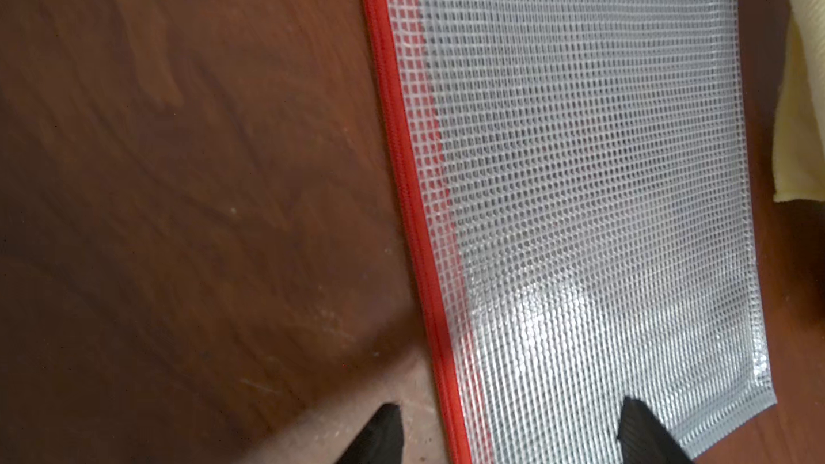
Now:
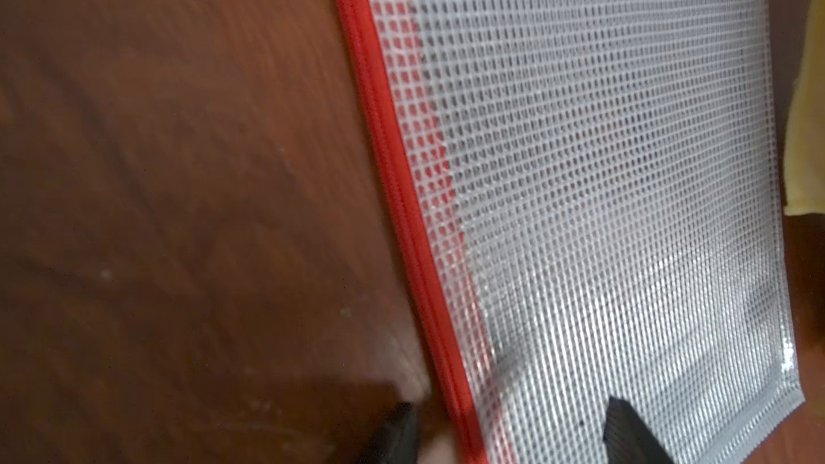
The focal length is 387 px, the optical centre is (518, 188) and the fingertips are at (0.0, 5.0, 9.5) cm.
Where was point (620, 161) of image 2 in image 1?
[594, 153]
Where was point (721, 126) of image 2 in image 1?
[693, 133]
